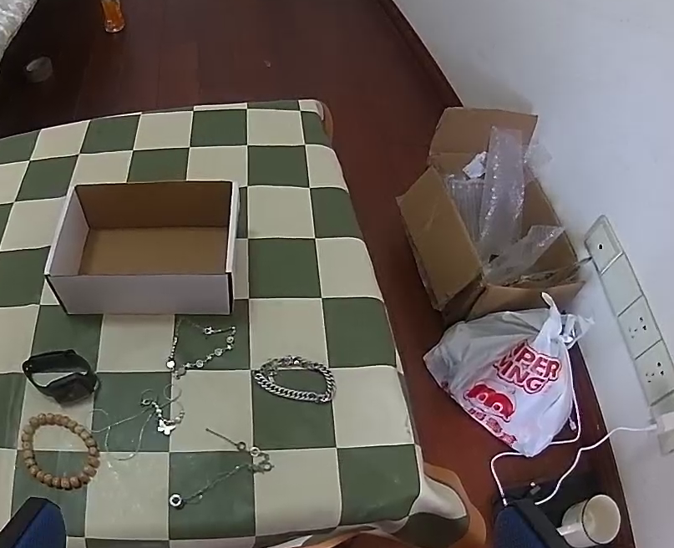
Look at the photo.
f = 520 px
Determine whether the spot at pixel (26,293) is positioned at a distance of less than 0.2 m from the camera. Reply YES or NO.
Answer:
NO
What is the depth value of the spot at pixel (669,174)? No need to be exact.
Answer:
0.71 m
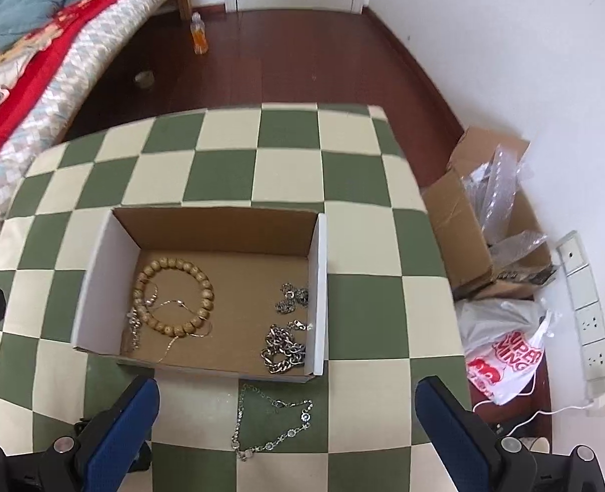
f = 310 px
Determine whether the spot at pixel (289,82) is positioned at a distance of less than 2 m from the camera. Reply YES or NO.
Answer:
YES
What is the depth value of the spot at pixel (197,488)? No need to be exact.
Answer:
0.18 m
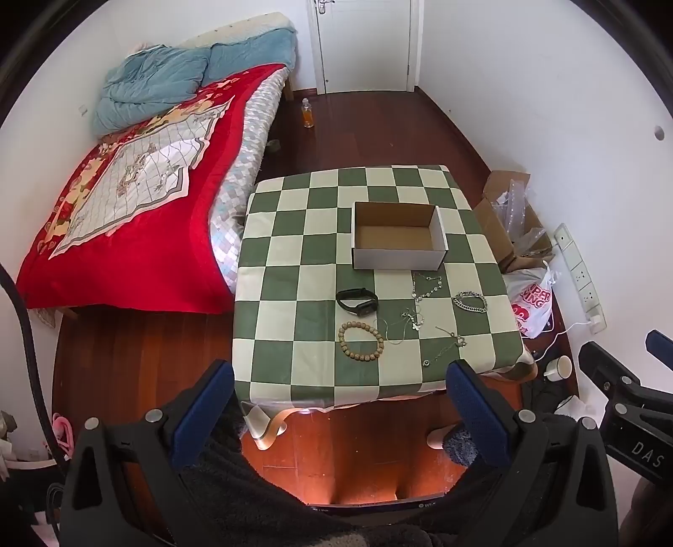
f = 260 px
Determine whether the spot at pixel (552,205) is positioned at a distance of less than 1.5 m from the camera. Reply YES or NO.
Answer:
YES
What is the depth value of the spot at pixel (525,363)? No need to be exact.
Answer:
0.42 m
